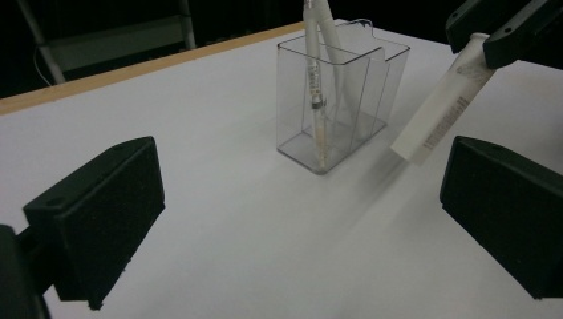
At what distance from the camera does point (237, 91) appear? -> about 38.9 cm
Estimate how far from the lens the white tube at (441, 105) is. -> about 19.4 cm
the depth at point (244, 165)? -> about 27.1 cm
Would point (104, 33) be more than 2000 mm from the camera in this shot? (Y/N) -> N
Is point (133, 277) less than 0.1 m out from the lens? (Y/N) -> N
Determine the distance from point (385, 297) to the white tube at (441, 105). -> about 13.0 cm
